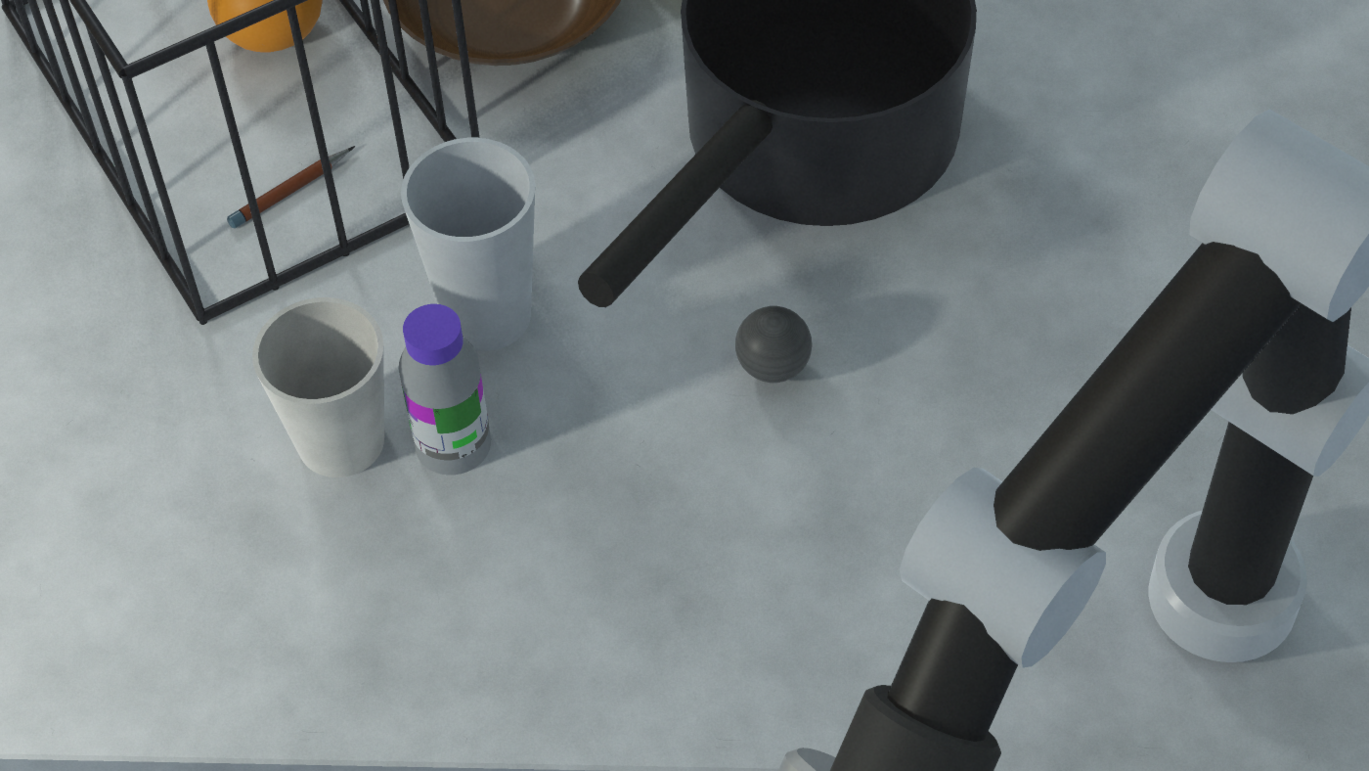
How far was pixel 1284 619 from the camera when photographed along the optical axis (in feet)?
3.972

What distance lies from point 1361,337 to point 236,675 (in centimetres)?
65.0

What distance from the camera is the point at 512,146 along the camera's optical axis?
1.444 metres

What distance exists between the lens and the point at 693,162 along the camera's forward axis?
1.297 metres

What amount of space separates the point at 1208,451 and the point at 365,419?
1.504ft

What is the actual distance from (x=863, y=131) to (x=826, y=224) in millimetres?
85

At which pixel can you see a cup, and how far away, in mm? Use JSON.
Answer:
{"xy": [472, 205], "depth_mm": 1334}

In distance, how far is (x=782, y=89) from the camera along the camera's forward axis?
4.790 ft

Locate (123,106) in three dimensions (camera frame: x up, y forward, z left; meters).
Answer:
(0.172, 1.470, 0.345)

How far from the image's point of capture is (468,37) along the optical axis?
149.0 cm

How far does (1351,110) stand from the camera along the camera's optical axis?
4.744 feet

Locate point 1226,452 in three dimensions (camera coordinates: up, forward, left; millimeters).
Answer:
(-32, 1131, -257)

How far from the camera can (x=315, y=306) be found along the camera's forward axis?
127.3 centimetres

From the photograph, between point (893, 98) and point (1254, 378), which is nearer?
point (1254, 378)

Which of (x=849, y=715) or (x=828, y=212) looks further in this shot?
(x=828, y=212)

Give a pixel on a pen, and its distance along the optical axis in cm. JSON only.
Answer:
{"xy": [285, 189], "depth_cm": 141.9}

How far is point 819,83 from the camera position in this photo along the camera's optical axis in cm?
146.2

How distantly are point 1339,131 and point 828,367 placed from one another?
35.5 cm

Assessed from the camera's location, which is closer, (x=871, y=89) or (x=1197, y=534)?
(x=1197, y=534)
